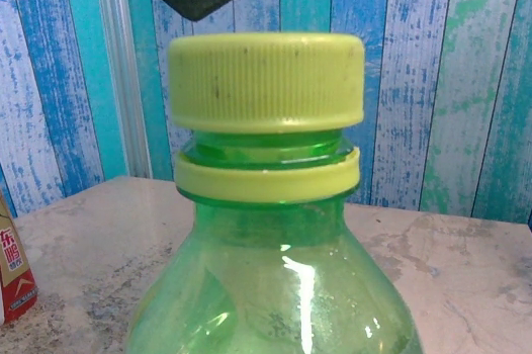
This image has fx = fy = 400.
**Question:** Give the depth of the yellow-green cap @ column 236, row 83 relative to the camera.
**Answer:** Approx. 0.060m

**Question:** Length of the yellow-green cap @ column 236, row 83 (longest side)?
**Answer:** Approx. 0.033m

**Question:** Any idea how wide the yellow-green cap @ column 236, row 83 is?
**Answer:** Approx. 0.014m

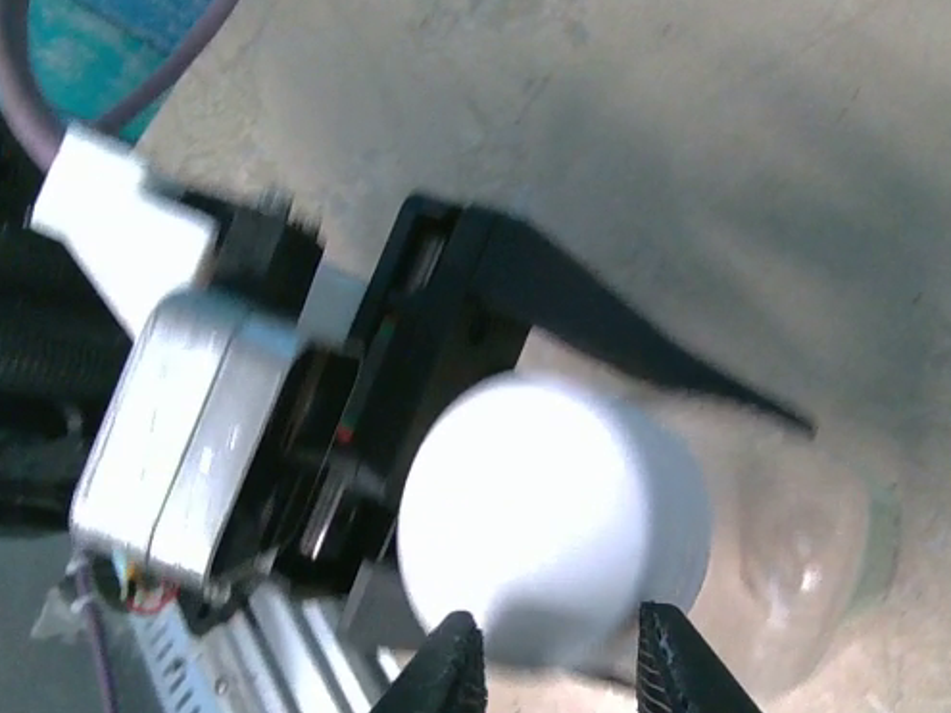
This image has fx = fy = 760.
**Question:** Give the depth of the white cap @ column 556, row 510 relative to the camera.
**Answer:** Approx. 0.094m

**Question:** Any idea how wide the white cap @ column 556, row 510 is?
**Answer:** Approx. 0.042m

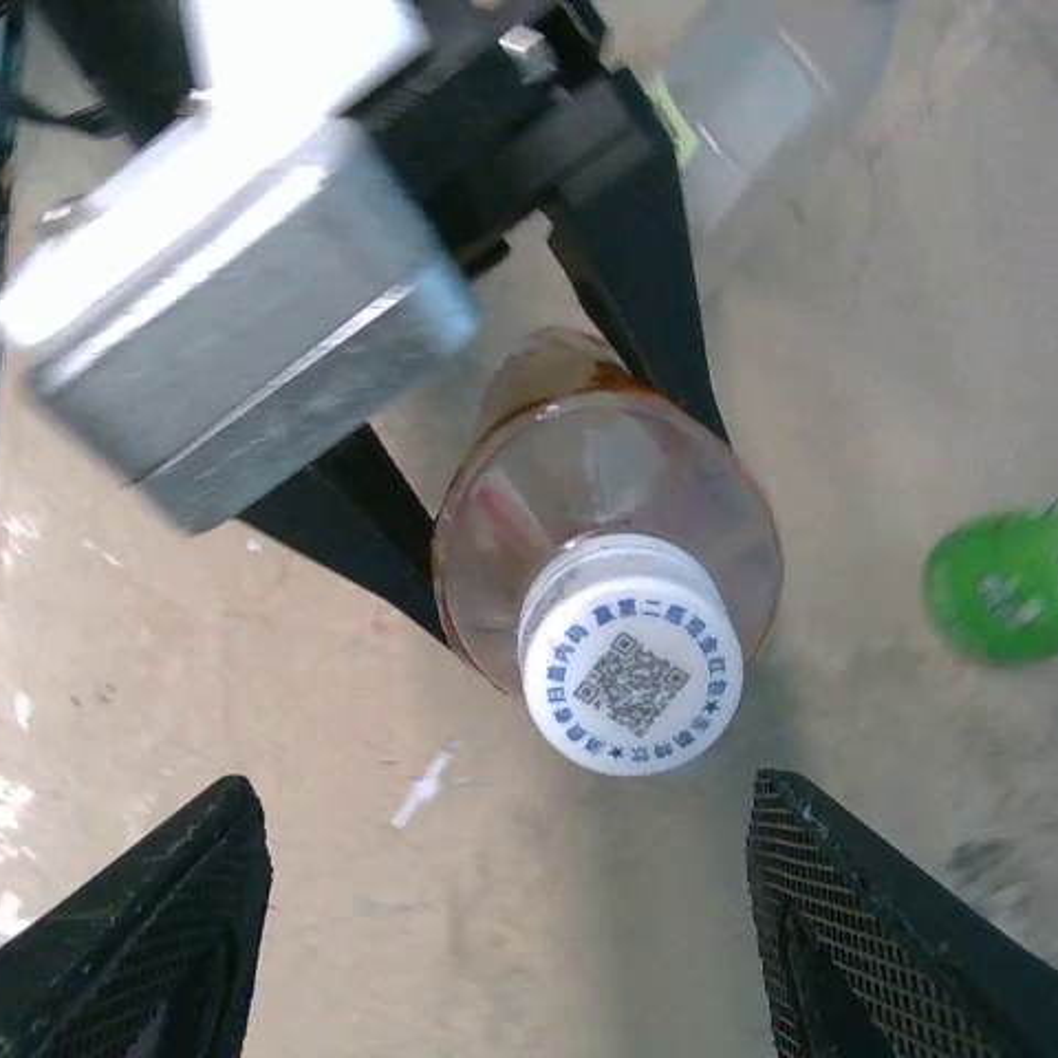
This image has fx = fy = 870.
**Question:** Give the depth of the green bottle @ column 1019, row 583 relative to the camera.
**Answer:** Approx. 0.352m

